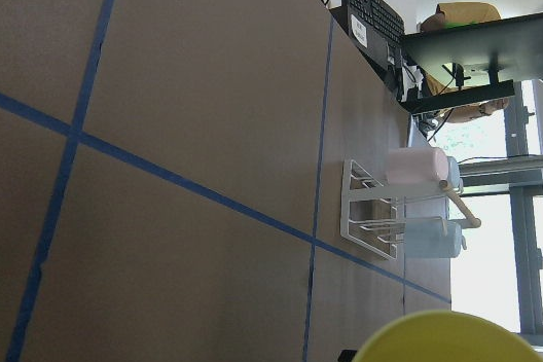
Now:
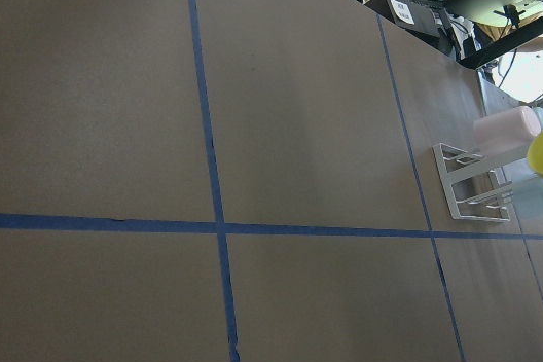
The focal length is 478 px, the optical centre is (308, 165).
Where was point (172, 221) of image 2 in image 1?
[15, 101]
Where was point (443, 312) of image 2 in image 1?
[299, 320]
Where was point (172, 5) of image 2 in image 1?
out of view
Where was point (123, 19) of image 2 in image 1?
out of view
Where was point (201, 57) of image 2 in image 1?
out of view
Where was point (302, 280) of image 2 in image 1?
[153, 227]
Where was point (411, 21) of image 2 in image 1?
[365, 44]
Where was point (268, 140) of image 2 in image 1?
[169, 73]
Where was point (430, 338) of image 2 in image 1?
[275, 340]
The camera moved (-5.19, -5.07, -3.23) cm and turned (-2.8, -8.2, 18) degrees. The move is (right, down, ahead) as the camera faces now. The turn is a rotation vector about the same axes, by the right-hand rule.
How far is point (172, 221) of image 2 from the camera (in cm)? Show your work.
Match in image 1: (15, 101)
Lens distortion: small
Corrected for the turn = (15, 101) rotated by (2.8, 8.2, -18) degrees = (92, 160)
Disparity in x = 92 - 172 = -80 px
Pixels from centre = 92 - 308 = -216 px
Depth = (focal length * move right - pixels from centre * move ahead) / disparity = (478 * (-5.19) - (-216) * (-3.23)) / (-80) = (-2480.82 - 697.68) / (-80) = -3178.5 / (-80) = 39.7 cm
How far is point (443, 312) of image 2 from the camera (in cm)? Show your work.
Match in image 1: (299, 320)
Lens distortion: small
Corrected for the turn = (299, 320) rotated by (2.8, 8.2, -18) degrees = (411, 281)
Disparity in x = 411 - 443 = -32 px
Pixels from centre = 411 - 308 = 103 px
Depth = (focal length * move right - pixels from centre * move ahead) / disparity = (478 * (-5.19) - 103 * (-3.23)) / (-32) = (-2480.82 - (-332.69)) / (-32) = -2148.13 / (-32) = 67.1 cm
